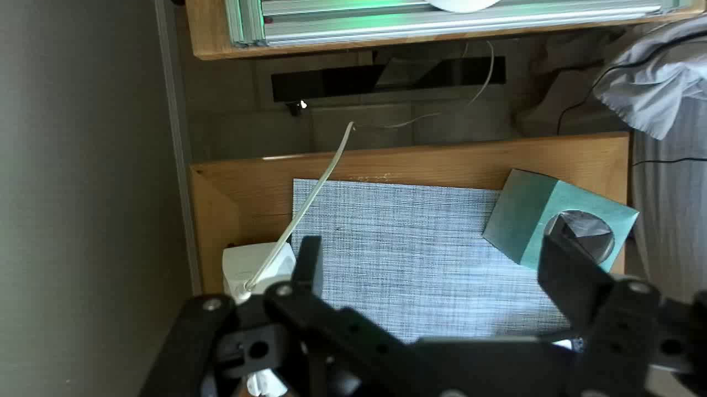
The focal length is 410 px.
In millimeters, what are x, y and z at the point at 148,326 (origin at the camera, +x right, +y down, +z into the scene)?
(-457, 279, 897)

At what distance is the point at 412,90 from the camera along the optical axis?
115.4 cm

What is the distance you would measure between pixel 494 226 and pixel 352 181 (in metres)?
0.22

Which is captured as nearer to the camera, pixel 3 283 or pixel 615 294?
pixel 615 294

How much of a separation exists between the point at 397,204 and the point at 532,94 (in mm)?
824

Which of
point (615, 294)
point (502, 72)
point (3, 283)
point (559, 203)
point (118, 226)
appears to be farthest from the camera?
point (502, 72)

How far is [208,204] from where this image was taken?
0.58m

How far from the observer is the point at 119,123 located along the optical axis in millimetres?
857

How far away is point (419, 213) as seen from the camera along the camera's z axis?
0.60 m

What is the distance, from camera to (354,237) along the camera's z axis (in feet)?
1.99

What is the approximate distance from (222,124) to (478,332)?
0.89 m

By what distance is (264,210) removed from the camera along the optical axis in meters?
0.59

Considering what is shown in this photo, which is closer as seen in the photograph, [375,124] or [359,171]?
[359,171]

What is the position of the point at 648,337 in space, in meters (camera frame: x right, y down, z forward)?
(0.063, 0.030, 0.087)

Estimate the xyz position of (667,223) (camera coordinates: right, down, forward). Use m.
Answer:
(0.684, 0.051, 0.890)

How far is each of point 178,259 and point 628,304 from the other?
3.619 feet

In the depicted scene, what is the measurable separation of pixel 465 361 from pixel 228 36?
0.46 metres

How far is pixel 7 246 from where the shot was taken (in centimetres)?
57.3

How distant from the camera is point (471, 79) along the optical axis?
1.13 metres

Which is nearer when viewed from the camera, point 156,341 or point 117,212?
point 117,212

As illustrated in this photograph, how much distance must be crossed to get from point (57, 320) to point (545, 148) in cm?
80.1

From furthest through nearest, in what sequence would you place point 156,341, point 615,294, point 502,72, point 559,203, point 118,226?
point 502,72
point 156,341
point 118,226
point 559,203
point 615,294

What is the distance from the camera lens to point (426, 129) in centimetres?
120.9
